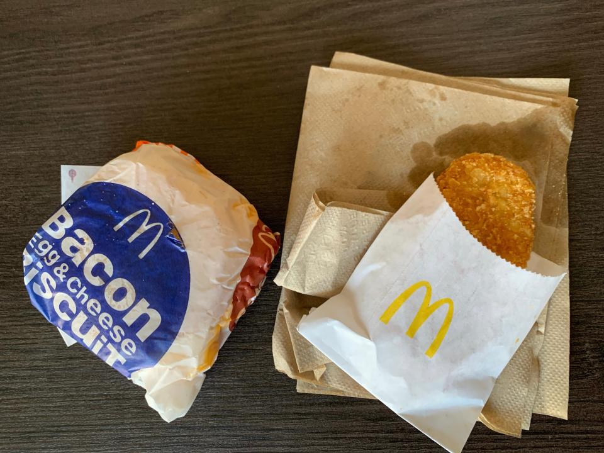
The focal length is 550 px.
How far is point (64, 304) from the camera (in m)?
0.33
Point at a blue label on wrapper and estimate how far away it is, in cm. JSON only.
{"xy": [110, 275], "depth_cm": 32.8}
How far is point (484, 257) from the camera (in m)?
0.31
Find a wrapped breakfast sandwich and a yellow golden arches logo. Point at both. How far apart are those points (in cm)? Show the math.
Wrapped breakfast sandwich: pixel (151, 270), depth ≈ 32.7 cm
Yellow golden arches logo: pixel (422, 313), depth ≈ 31.5 cm
Difference in the image plane ≈ 15.9 cm
Depth difference = 32.7 − 31.5 = 1.2 cm
Straight-line distance = √(difference in the image plane² + depth difference²) = √(15.9² + 1.2²) = 15.9 cm
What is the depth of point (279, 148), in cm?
38.8
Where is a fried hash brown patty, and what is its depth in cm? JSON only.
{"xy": [492, 203], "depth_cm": 33.1}
